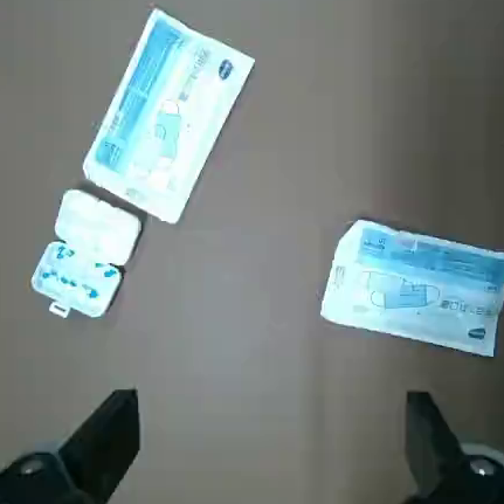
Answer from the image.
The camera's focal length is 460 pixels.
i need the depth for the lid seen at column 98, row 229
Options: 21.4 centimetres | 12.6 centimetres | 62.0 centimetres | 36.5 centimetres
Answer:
62.0 centimetres
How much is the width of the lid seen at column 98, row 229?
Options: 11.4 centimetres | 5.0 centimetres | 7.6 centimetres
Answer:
11.4 centimetres
